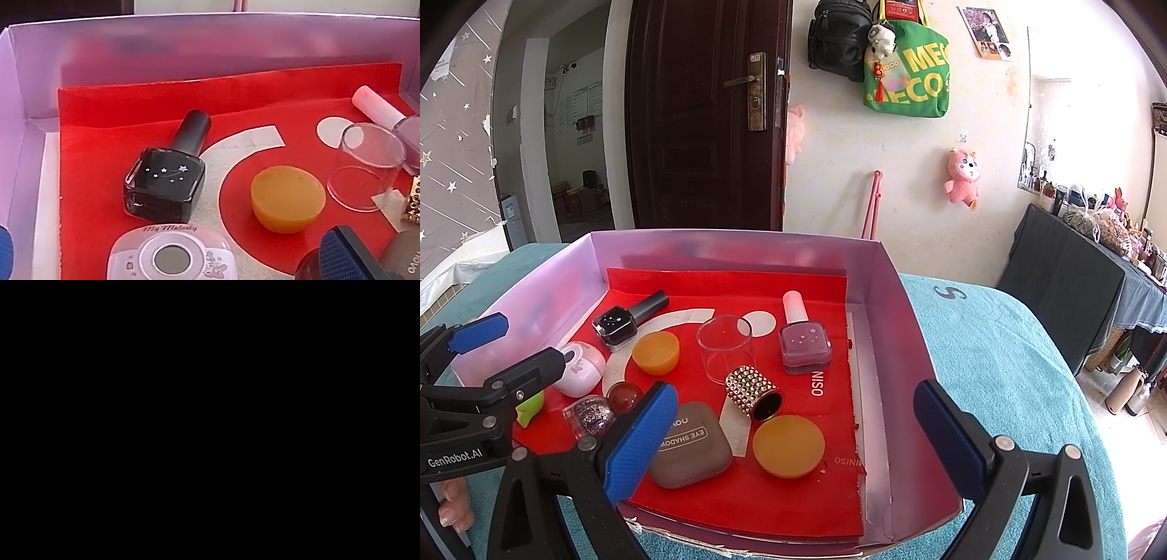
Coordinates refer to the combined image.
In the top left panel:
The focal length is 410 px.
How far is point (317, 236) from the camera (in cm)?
18.4
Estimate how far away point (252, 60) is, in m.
0.257
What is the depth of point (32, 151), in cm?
23.4
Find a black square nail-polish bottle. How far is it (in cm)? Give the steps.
Pixel: (167, 180)
Endpoints: (141, 154), (204, 176)
Apparent size = sqrt((204 - 141)^2 + (176 - 154)^2) = 67 px
True size: about 3.3 cm
Depth = focal length * true size / apparent size = 410 * 3.3 / 67 = 20.2 cm
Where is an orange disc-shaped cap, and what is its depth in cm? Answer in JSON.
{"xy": [286, 200], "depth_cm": 18.2}
